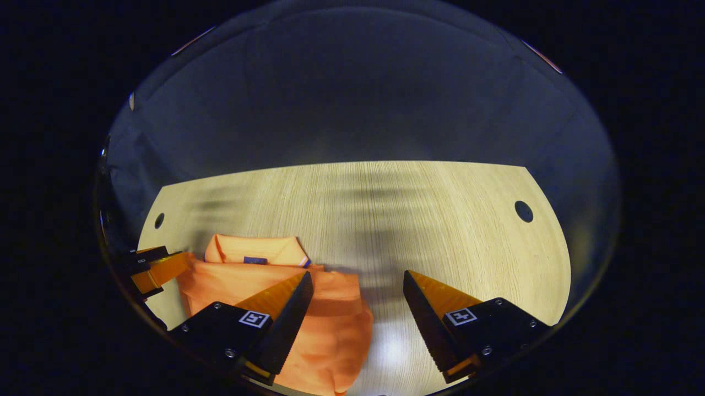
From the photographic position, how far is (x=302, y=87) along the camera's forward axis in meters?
0.170

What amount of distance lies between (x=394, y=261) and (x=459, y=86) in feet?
0.901

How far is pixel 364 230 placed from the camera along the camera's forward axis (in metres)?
0.230

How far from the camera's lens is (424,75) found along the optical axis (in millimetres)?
149

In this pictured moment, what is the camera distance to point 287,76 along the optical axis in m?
0.151

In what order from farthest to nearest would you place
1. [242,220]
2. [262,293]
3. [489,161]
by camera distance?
[489,161] > [242,220] > [262,293]

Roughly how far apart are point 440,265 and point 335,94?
27.6 centimetres

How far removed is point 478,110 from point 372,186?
0.226 metres

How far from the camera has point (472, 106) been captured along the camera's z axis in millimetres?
178

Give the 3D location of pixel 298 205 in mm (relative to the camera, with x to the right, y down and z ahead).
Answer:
(-85, 6, 263)

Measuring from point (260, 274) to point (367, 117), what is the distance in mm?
274

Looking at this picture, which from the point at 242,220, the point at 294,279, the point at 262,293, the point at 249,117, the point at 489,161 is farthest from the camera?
the point at 489,161

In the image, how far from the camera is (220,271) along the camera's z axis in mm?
179

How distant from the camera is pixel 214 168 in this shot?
293mm

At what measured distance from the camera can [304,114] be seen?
211 mm

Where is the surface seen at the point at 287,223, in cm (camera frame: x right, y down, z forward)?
(-9.6, 3.5, 24.3)

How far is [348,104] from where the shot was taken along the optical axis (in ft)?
0.655

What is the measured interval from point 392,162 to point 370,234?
0.522 feet

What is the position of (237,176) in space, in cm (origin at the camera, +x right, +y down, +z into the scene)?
(-24.8, -6.4, 31.8)

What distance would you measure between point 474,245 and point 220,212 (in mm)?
419

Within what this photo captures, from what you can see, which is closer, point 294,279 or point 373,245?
point 294,279

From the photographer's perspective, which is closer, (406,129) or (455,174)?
(406,129)

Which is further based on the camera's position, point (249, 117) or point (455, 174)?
point (455, 174)
